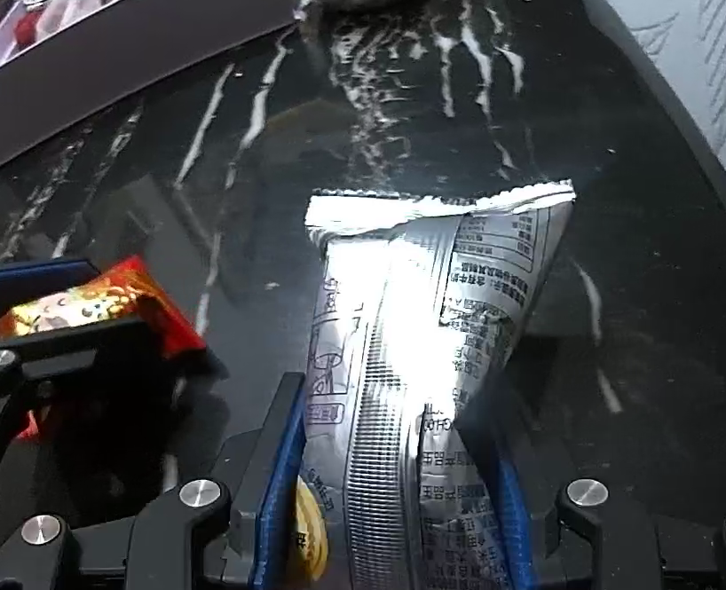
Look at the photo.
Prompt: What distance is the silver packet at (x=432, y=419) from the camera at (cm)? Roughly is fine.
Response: About 8 cm

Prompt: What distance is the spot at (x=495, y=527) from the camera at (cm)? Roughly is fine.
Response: About 8 cm

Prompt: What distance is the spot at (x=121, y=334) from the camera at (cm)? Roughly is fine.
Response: About 14 cm

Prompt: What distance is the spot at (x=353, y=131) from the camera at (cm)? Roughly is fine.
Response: About 21 cm

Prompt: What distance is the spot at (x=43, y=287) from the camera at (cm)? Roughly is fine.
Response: About 16 cm

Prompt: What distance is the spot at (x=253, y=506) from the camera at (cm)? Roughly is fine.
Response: About 8 cm

